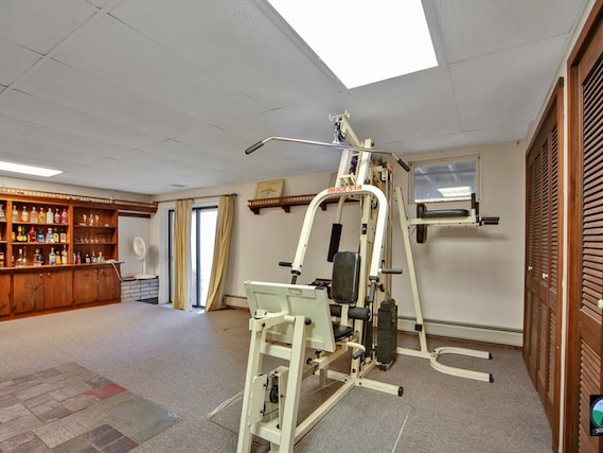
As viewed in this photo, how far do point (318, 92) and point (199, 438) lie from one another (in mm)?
2526

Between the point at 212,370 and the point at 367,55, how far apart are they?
9.94 feet

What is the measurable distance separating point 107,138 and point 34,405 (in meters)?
2.49

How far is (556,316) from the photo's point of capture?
5.87 ft

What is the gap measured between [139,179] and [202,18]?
4.50 m

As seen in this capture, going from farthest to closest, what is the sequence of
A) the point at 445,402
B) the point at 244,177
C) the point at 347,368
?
the point at 244,177
the point at 347,368
the point at 445,402

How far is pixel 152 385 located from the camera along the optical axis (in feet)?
8.95

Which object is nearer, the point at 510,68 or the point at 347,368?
the point at 510,68

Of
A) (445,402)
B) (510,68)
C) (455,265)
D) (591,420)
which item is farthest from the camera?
(455,265)

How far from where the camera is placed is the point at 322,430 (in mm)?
2044

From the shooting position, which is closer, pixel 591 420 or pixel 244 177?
pixel 591 420

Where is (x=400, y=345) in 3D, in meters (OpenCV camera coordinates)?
(1.20, 1.45, 3.66)

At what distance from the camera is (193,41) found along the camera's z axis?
166 cm

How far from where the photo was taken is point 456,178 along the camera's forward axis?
3823 millimetres

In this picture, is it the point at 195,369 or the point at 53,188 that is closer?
the point at 195,369

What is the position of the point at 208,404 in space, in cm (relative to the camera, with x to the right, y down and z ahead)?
(-74, 142, 240)

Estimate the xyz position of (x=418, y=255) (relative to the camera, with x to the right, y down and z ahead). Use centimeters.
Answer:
(152, 37, 391)

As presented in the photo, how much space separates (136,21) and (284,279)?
4.08m

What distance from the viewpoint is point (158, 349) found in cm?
363

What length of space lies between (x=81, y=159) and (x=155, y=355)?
2.73 metres

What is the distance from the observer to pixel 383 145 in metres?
3.59

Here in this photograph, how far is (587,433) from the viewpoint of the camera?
1.31m

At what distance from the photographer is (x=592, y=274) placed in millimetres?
1296
